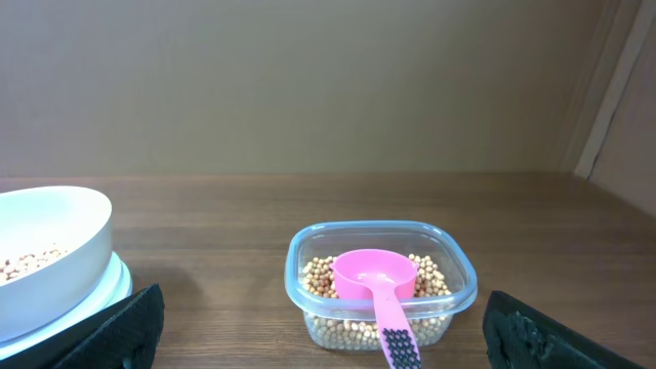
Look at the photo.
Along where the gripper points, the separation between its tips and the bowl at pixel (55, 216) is 8.9 inches.
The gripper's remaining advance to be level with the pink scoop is 7.3 inches.
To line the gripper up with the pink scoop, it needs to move 1.8 inches to the right.
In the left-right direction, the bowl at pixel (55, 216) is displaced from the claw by 11.2 inches to the left.
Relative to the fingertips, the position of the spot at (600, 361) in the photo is lower.
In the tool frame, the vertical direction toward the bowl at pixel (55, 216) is down.
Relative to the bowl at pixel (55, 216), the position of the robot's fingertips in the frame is lower.
